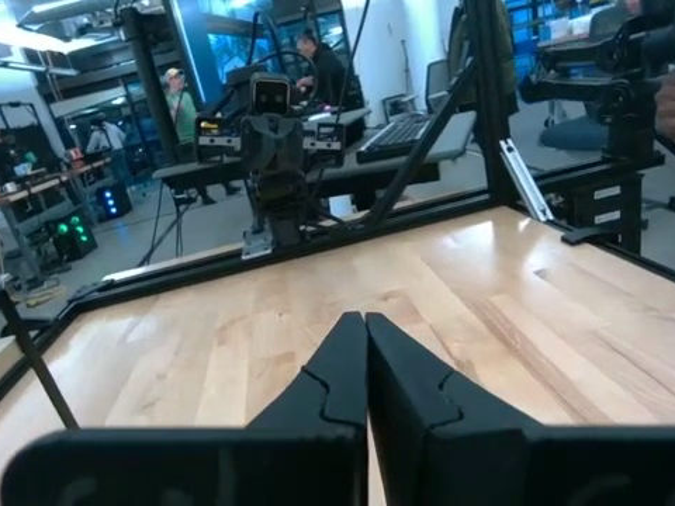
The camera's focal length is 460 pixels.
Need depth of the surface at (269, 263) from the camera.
74.9 cm.
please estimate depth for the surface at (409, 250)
66.9 cm.
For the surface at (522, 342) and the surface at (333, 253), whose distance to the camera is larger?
The surface at (333, 253).
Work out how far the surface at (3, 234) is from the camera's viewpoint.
415.4 cm.
